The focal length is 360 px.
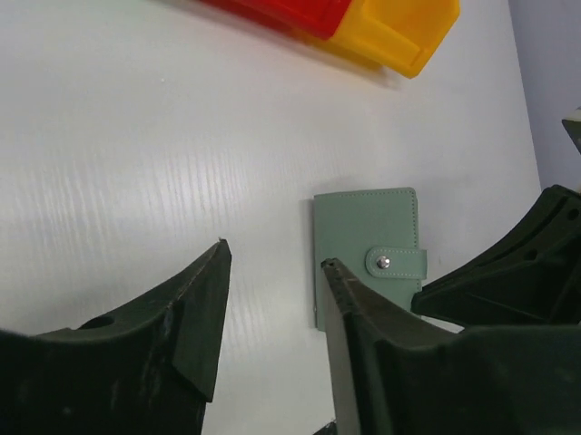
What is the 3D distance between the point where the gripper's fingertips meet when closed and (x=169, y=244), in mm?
92

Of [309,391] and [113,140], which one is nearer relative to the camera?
[113,140]

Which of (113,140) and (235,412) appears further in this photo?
(235,412)

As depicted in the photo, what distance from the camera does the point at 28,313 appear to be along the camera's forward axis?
16.6 centimetres

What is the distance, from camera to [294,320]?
0.861ft

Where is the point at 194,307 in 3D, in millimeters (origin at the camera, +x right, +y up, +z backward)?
(-32, -28, -115)

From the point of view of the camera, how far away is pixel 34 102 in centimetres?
17.7

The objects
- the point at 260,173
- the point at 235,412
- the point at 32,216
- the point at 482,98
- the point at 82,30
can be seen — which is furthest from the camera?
the point at 482,98

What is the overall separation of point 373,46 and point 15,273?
11.93 inches

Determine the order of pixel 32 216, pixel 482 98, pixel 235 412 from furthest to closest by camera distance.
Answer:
pixel 482 98
pixel 235 412
pixel 32 216

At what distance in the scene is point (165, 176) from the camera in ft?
0.705

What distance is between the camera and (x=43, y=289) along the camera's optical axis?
0.170 meters

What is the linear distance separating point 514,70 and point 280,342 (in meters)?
0.655

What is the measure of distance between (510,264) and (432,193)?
19.0 centimetres

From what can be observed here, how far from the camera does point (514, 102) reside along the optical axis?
0.607 meters

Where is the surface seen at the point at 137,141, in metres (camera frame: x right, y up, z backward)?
(-0.091, 0.047, -0.207)

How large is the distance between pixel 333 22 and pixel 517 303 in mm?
240

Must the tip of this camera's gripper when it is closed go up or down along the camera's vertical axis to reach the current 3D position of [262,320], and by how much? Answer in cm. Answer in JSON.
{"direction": "down", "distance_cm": 4.9}

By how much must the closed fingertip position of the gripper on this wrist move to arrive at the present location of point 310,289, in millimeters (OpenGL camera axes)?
(20, -34, -126)

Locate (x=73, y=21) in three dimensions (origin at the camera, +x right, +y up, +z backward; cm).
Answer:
(-12.0, 11.0, -19.2)

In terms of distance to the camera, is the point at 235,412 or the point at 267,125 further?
the point at 267,125

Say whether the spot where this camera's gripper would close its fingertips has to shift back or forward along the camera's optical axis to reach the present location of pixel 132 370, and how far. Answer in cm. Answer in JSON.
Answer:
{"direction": "back", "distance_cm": 7.7}

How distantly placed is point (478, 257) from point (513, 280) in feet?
0.090

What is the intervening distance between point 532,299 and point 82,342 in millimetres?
255

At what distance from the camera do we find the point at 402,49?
1.067 feet

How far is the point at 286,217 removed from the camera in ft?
0.881

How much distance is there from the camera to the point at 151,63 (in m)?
0.217
